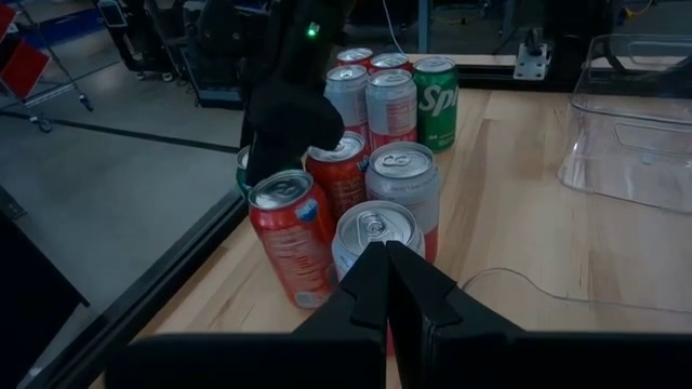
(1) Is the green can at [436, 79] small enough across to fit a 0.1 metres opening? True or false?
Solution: true
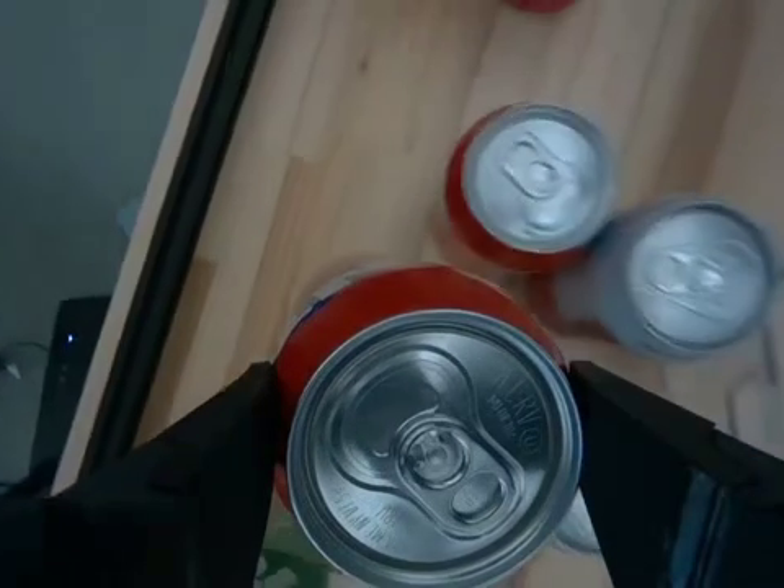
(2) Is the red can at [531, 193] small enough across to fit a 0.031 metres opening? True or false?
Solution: false
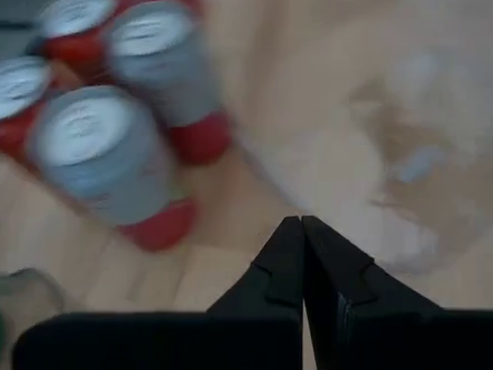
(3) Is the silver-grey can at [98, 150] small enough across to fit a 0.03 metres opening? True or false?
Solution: false
